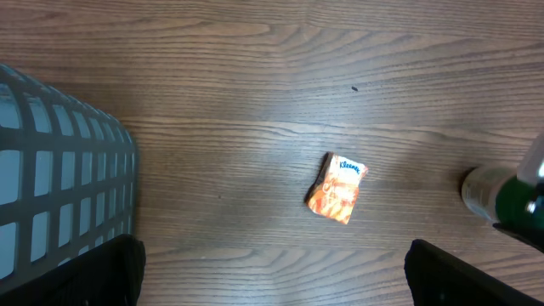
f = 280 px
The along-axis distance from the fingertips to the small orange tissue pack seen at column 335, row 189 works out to 20 centimetres.
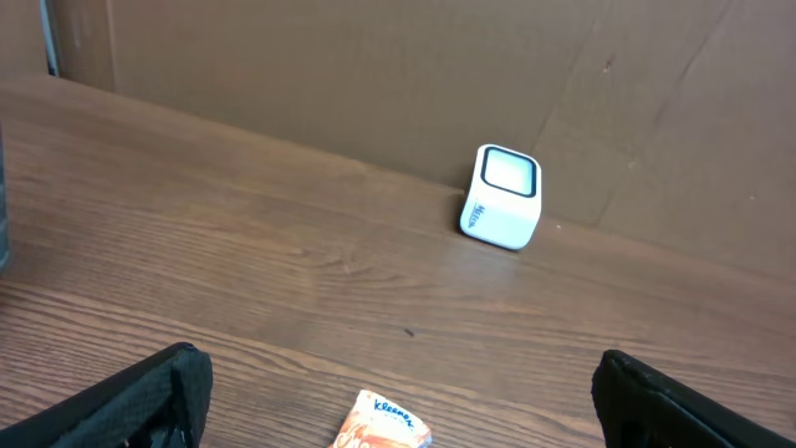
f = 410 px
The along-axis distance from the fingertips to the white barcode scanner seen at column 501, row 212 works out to 37 centimetres.
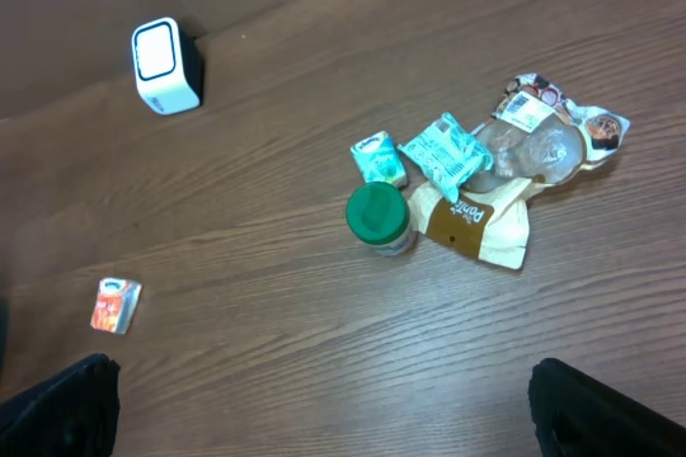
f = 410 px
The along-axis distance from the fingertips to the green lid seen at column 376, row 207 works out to 33 centimetres.
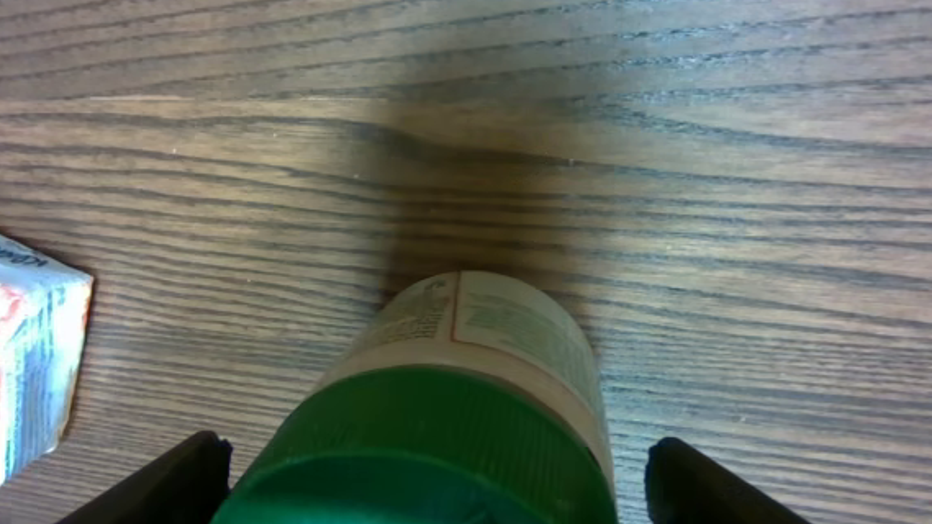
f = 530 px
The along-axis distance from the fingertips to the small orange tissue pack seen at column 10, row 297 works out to 6 centimetres.
